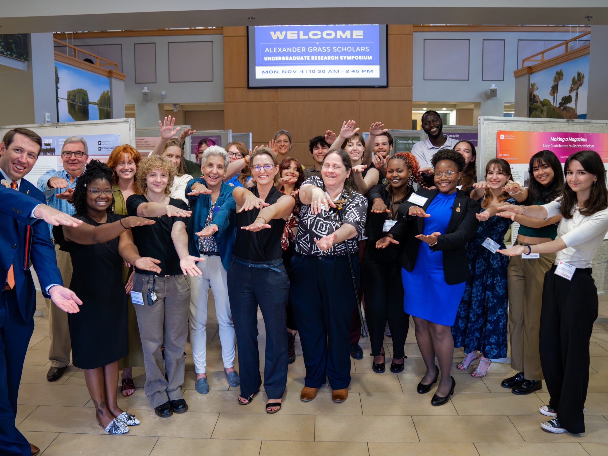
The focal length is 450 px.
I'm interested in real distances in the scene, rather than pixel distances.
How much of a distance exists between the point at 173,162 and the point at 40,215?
149 centimetres

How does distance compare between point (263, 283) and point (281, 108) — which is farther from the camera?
point (281, 108)

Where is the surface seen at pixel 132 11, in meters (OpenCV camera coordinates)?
(-1.79, -2.25, 4.63)

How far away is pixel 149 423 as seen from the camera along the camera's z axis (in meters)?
2.91

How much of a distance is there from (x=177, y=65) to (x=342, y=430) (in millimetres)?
12416

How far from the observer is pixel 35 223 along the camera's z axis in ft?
7.59

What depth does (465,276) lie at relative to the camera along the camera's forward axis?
3.02m

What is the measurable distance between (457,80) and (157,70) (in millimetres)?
9080

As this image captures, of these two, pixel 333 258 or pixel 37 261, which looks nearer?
pixel 37 261

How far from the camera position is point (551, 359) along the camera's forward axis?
2844mm

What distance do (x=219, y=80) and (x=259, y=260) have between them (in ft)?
35.1

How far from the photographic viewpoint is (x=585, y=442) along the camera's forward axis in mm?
2740

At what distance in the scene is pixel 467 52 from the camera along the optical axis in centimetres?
1371

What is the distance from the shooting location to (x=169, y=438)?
274 centimetres

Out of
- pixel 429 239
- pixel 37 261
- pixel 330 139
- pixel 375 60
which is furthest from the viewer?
pixel 375 60

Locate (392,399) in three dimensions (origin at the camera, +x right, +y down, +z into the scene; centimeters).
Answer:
(63, 123, 325)

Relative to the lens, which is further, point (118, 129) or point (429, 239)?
point (118, 129)

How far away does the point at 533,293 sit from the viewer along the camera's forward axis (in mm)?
3336

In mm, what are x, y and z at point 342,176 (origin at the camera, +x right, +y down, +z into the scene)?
(251, -339, 2964)

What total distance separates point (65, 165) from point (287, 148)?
76.6 inches

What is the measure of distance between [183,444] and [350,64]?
9.39m

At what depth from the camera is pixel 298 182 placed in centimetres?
358

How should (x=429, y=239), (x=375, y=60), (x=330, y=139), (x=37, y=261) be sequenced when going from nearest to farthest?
(x=37, y=261) < (x=429, y=239) < (x=330, y=139) < (x=375, y=60)
